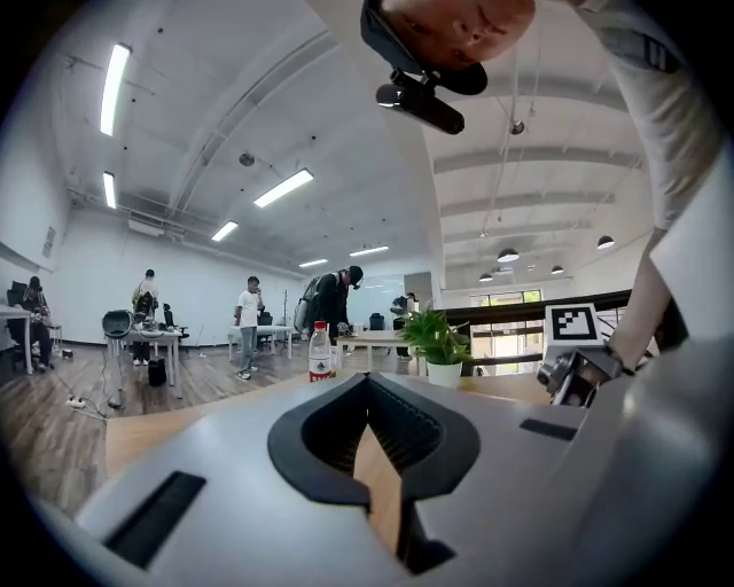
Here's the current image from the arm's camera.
**how far is it the potted plant near (436, 343) to the red-labelled bottle near (322, 354)
I need it in metres. Reply in plain English.**
The distance separating the potted plant near (436, 343) and the red-labelled bottle near (322, 354) is roughly 0.31 metres.

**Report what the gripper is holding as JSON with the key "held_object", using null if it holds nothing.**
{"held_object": null}

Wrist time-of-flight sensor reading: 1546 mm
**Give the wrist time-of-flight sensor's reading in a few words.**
1546 mm

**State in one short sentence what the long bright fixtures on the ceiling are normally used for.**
They are used to light the room.

**If I'm looking through this camera, how far away is the spot at pixel (458, 148)? I need it in metres. Reply in plain English.**
The camera depth at the spot at pixel (458, 148) is 2.23 metres.

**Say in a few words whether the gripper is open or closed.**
It looks nearly closed.

